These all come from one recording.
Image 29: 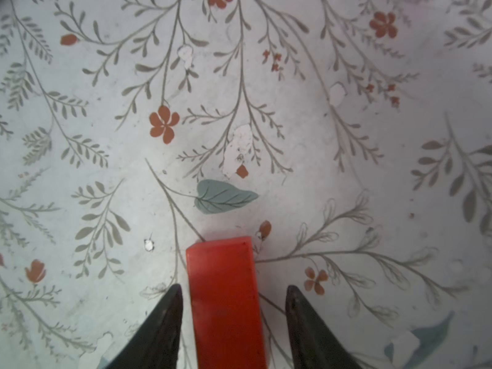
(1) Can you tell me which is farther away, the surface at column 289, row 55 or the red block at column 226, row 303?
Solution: the surface at column 289, row 55
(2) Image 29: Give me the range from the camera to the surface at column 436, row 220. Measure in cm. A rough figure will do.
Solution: 10 centimeters
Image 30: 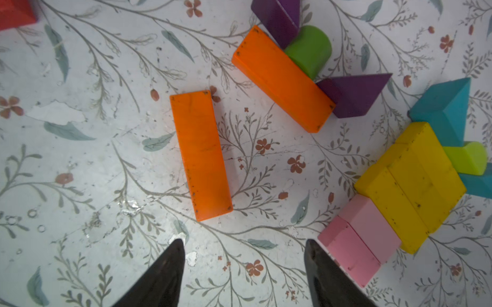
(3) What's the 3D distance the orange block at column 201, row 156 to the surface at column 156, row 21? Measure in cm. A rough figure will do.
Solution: 10 centimeters
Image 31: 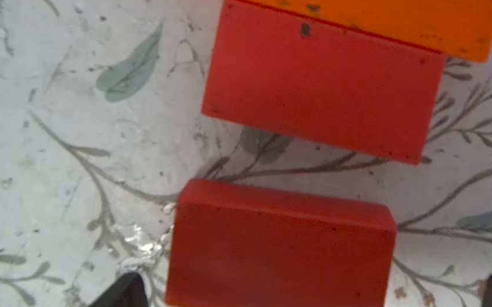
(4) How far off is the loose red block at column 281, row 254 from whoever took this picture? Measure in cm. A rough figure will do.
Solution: 11 centimeters
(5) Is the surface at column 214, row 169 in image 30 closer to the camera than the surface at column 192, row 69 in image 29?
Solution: no
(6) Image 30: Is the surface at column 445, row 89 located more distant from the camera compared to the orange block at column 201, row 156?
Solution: yes
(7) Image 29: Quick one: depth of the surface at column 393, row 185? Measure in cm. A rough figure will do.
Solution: 11 centimeters
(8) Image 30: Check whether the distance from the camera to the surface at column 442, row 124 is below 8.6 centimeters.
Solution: no
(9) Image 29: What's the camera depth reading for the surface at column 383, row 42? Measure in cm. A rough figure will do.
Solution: 11 centimeters
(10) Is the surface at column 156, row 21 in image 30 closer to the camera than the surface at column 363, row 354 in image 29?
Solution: no
